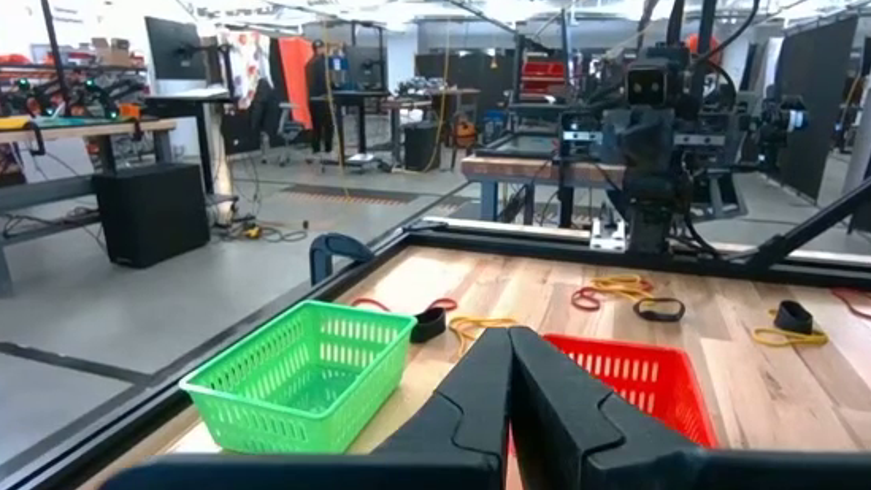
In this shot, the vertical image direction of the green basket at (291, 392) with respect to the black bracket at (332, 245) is down.
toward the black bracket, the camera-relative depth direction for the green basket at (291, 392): farther
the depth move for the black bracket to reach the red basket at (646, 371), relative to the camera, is closer
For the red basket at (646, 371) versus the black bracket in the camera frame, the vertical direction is down.
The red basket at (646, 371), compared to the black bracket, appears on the right side in the image.
